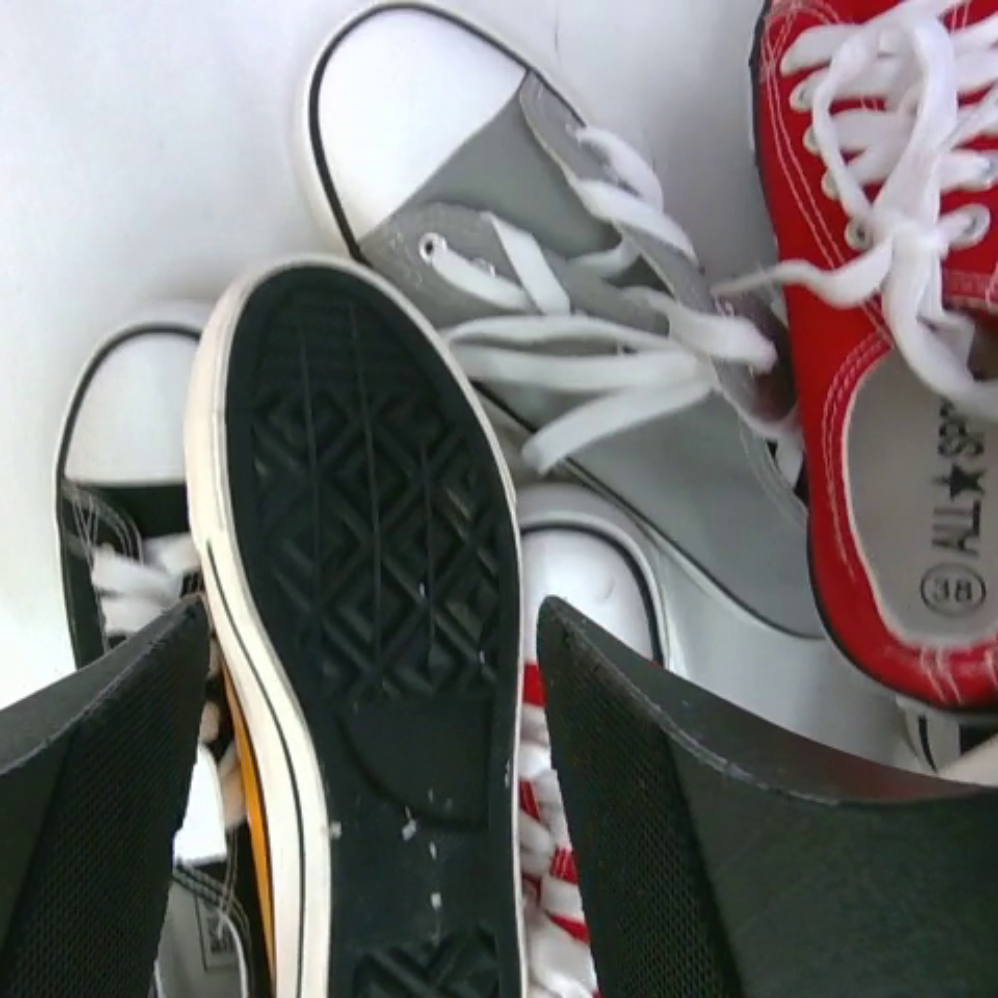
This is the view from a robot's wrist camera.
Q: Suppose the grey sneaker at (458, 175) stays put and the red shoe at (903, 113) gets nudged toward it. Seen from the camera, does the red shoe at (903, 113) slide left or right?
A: Left.
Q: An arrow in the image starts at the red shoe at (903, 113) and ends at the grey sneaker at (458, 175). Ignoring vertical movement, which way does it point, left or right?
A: Left.
